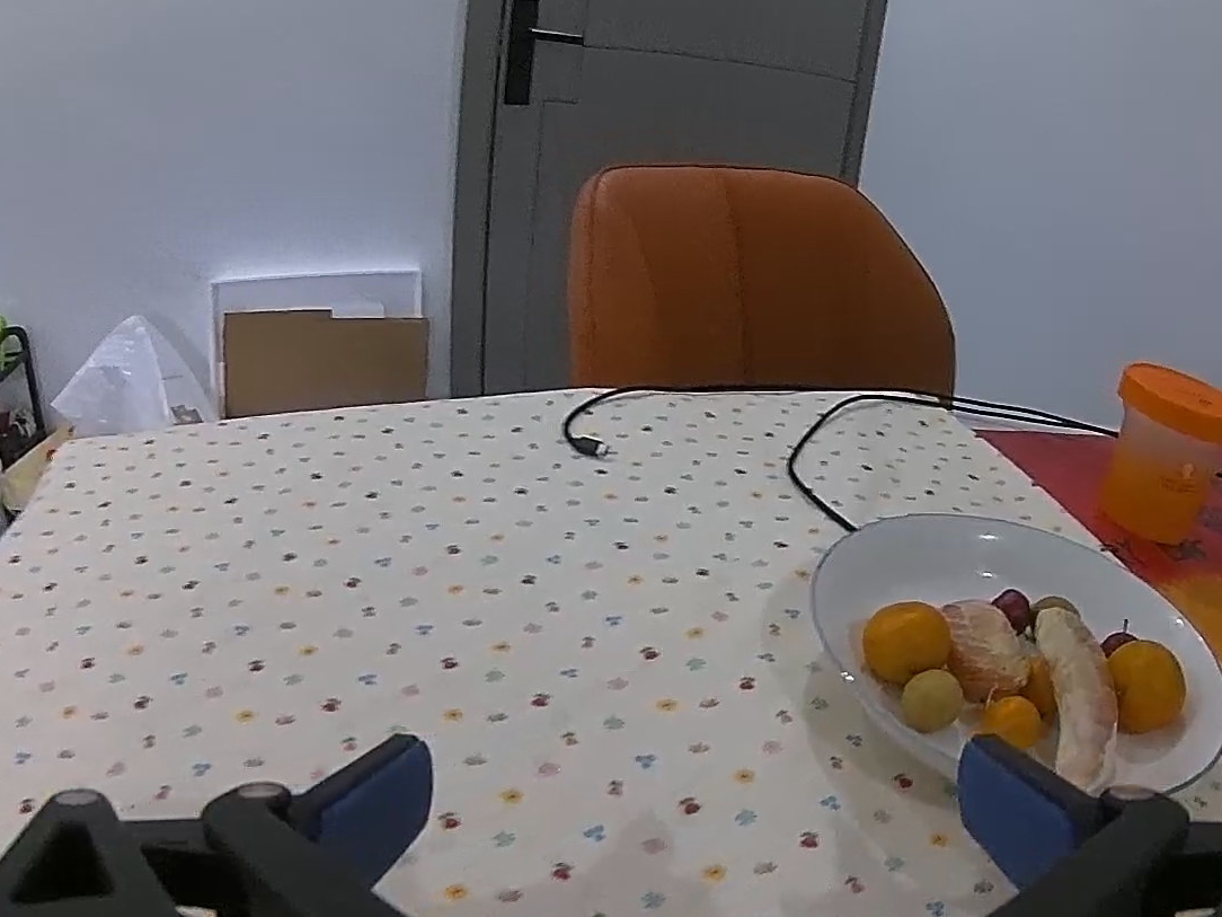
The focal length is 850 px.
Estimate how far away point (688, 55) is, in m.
1.512
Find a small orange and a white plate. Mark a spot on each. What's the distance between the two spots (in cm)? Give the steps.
Small orange: pixel (905, 638), depth ≈ 35.3 cm
White plate: pixel (911, 557), depth ≈ 42.2 cm
Gap in the image plane ≈ 3.9 cm
Depth gap = 42.2 - 35.3 = 6.9 cm
Total distance = √(gap in the image plane² + depth gap²) = √(3.9² + 6.9²) = 7.9 cm
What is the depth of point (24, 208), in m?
1.217
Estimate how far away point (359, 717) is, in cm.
31.8
